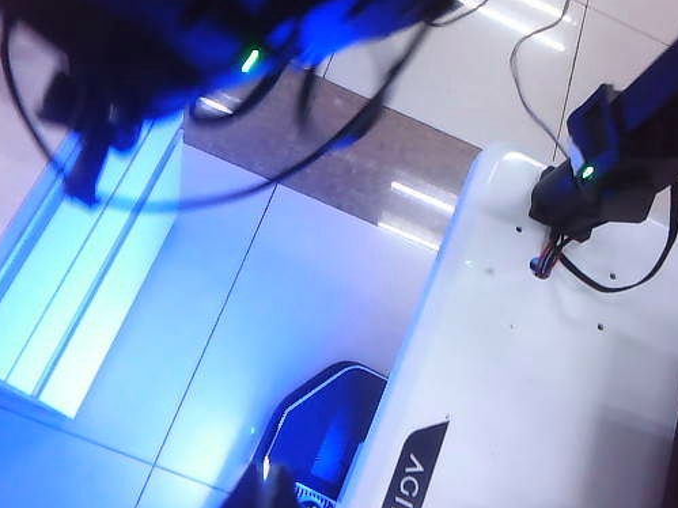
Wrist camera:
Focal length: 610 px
(1) hey which is further back, the surface at (x=552, y=49) or the surface at (x=280, y=292)
Solution: The surface at (x=552, y=49).
(2) How far would I have to move to get from the surface at (x=194, y=364) to the surface at (x=593, y=57) in a straight line in feet?
Solution: Roughly 4.4 feet.
(3) Distance of the surface at (x=257, y=166) relative to the surface at (x=546, y=328) in feet?
Solution: Roughly 3.0 feet.
(4) Which is nearer in depth, the surface at (x=593, y=57) or the surface at (x=546, y=328)?
Solution: The surface at (x=546, y=328).
